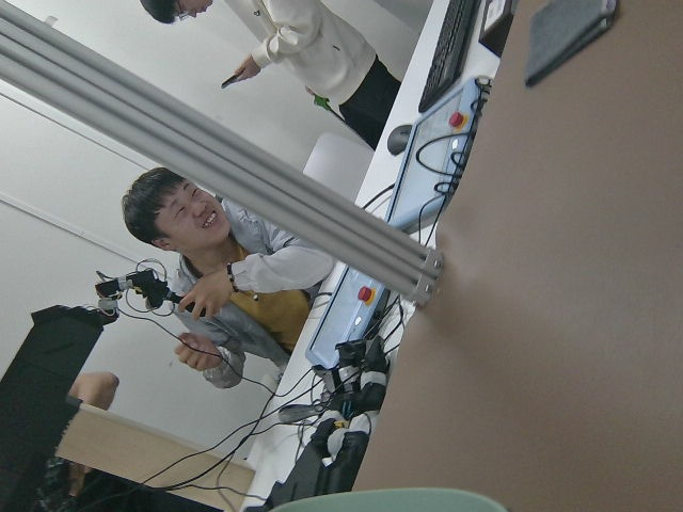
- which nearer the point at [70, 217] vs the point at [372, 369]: the point at [372, 369]
